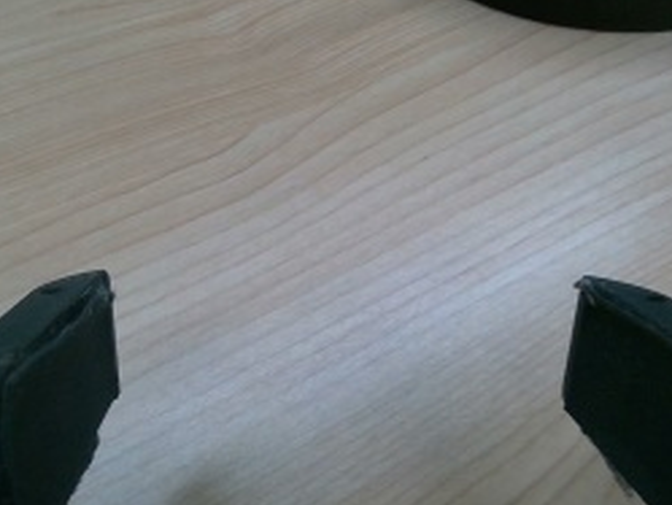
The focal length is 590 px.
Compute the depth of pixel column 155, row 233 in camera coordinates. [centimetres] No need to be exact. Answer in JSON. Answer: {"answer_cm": 15}
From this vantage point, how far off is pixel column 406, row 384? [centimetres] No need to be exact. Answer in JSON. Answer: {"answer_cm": 13}
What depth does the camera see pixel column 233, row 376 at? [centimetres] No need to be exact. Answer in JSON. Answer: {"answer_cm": 13}
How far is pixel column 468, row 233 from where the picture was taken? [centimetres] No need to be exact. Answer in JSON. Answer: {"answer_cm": 15}
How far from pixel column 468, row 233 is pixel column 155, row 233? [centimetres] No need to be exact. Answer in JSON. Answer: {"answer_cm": 8}
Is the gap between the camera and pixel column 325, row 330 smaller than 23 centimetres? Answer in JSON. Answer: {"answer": true}
